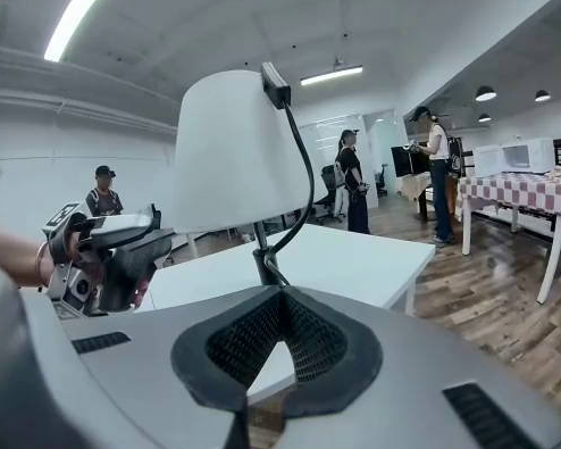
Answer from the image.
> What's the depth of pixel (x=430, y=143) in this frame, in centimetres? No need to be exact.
142
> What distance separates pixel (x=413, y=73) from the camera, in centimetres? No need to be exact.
199
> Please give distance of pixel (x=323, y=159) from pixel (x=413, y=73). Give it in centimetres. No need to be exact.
270
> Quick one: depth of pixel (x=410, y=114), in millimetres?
2712
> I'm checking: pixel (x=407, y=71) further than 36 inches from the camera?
yes
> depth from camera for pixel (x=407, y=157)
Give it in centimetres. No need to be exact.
214
